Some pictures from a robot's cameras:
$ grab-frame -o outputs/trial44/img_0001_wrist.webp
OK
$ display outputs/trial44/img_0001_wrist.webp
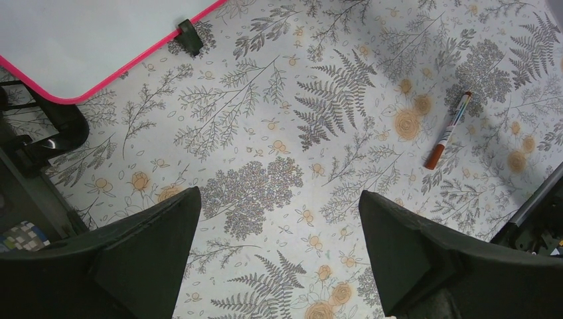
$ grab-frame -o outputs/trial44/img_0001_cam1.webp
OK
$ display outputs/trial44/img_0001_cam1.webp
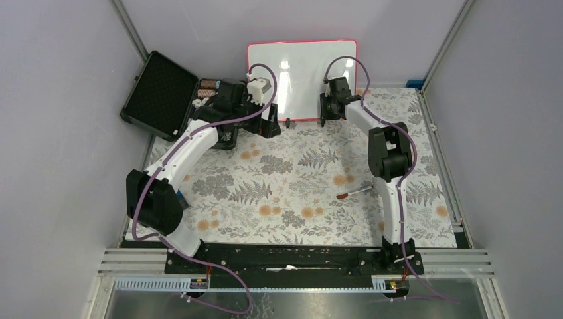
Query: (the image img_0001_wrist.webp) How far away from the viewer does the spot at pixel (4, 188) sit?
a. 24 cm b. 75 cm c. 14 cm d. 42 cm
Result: a
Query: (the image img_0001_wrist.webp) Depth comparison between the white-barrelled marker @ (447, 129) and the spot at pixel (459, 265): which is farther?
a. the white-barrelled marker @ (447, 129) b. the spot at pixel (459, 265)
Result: a
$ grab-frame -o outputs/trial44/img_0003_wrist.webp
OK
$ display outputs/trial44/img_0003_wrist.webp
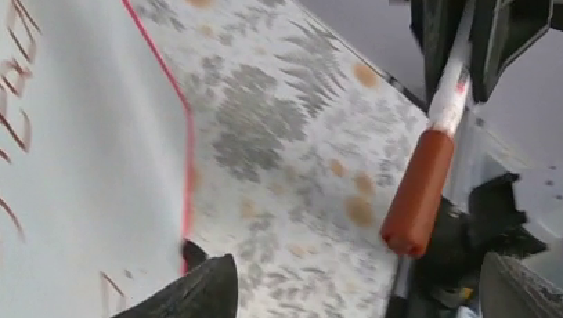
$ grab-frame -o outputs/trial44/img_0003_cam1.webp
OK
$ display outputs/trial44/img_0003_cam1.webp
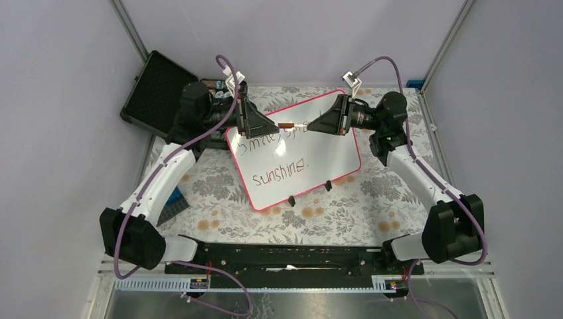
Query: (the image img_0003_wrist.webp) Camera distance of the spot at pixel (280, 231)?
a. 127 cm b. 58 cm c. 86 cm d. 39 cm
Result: b
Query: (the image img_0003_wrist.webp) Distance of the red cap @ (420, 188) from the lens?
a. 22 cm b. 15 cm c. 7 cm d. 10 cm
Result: b
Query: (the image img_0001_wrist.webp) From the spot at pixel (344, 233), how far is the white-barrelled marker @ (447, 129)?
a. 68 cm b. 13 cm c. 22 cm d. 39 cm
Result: c
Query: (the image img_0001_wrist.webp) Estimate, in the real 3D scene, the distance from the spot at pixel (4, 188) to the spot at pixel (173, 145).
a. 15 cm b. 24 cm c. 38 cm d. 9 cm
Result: a
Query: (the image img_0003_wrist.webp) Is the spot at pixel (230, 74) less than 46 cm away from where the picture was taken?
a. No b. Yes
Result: a
